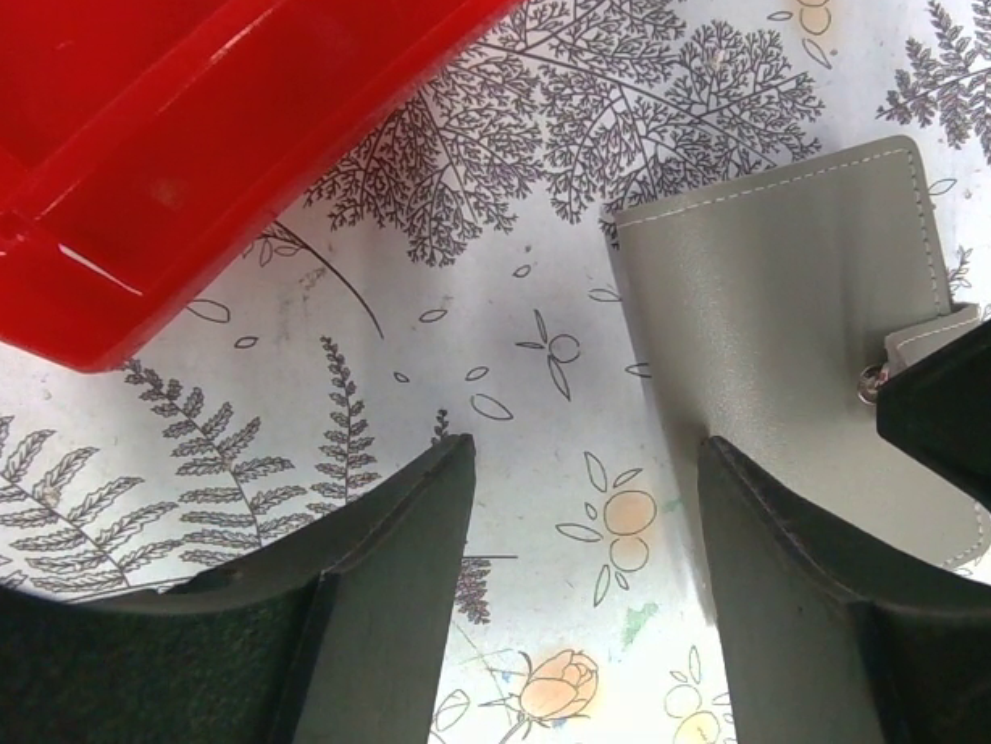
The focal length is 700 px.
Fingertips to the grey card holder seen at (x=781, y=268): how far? 5.9 centimeters
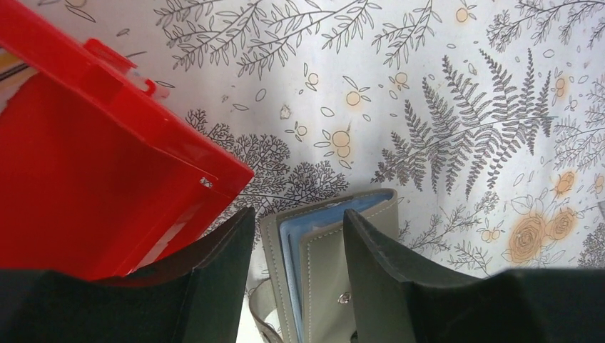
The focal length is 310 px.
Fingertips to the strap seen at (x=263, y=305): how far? 7.6 centimeters
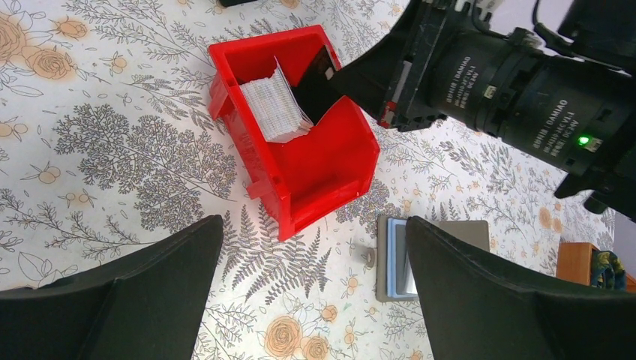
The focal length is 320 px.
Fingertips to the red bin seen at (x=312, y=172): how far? 22.5 centimeters
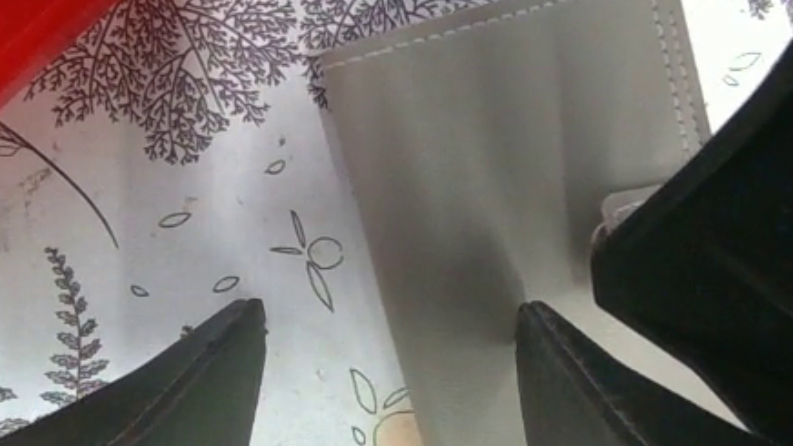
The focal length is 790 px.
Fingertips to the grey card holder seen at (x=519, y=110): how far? 4.9 centimeters
